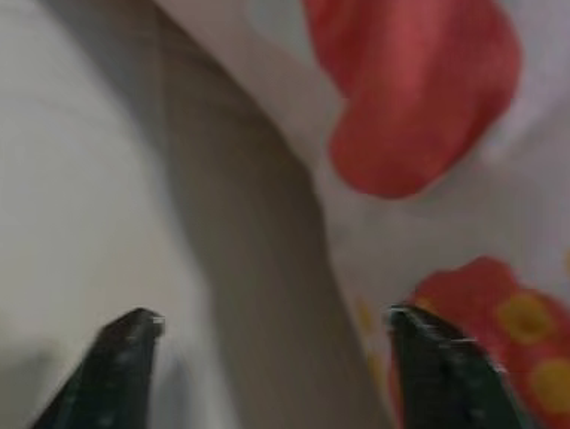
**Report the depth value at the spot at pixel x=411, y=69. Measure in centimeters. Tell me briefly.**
The depth of the spot at pixel x=411, y=69 is 14.8 cm.

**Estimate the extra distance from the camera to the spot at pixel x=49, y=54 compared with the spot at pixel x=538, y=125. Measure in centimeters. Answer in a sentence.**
From the viewpoint, the spot at pixel x=49, y=54 is farther than the spot at pixel x=538, y=125 by approximately 13.6 cm.

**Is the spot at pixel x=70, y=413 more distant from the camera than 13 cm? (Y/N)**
N

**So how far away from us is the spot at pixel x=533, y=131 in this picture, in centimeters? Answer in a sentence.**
Relative to the camera, the spot at pixel x=533, y=131 sits at a depth of 13.3 cm.

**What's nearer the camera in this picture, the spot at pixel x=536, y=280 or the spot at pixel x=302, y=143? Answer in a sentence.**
Of the spot at pixel x=302, y=143 and the spot at pixel x=536, y=280, the one nearer the lens is the spot at pixel x=536, y=280.

